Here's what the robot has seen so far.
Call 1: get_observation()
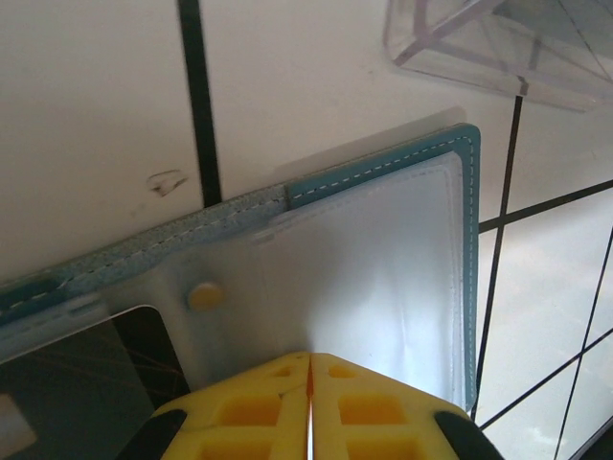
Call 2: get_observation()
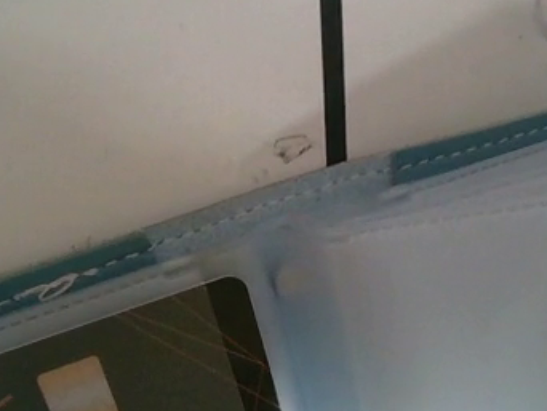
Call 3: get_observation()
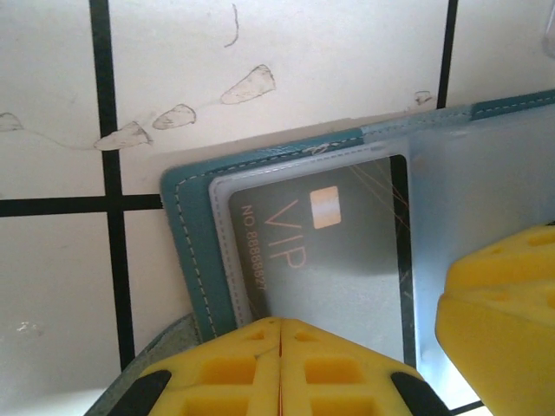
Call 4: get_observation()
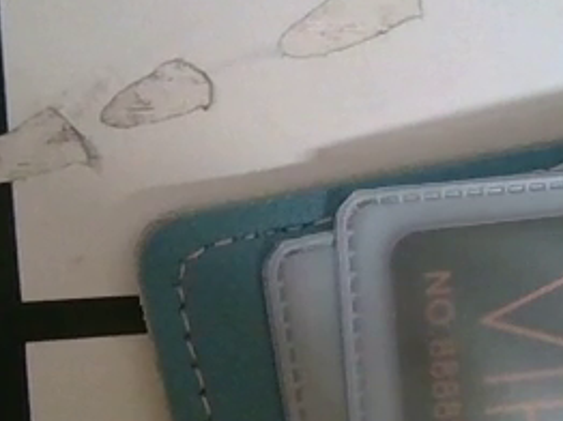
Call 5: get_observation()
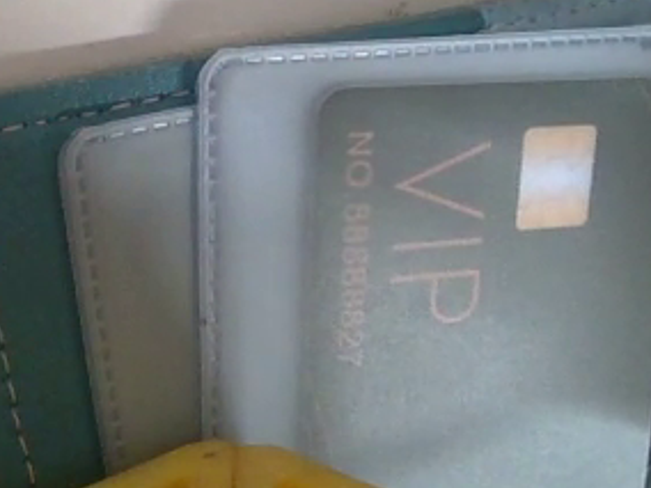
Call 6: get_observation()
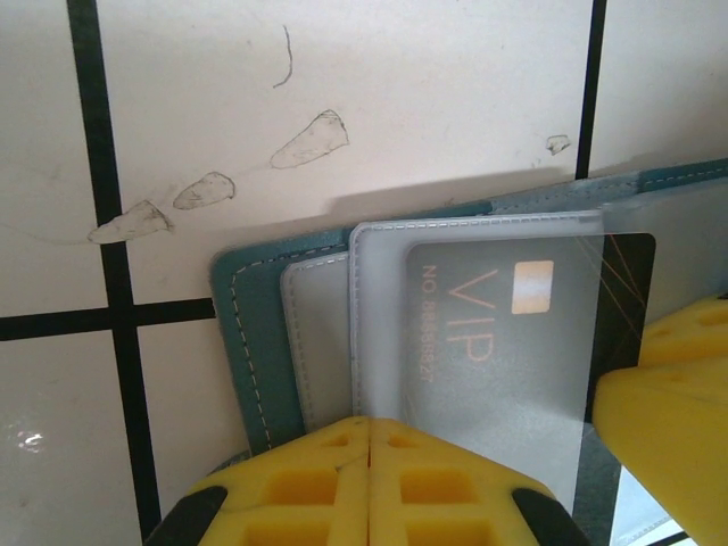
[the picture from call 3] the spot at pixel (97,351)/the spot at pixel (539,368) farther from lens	The spot at pixel (97,351)
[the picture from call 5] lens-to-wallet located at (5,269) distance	8 centimeters
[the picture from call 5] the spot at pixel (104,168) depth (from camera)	8 centimeters
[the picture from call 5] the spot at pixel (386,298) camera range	10 centimeters
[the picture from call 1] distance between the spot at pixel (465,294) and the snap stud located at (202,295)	9 centimeters
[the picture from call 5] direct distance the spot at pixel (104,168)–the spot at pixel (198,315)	2 centimeters
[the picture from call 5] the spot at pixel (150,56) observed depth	8 centimeters
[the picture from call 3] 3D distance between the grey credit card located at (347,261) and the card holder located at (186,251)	5 centimeters
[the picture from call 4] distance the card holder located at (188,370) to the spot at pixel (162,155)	2 centimeters
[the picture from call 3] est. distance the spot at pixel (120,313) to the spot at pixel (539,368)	9 centimeters
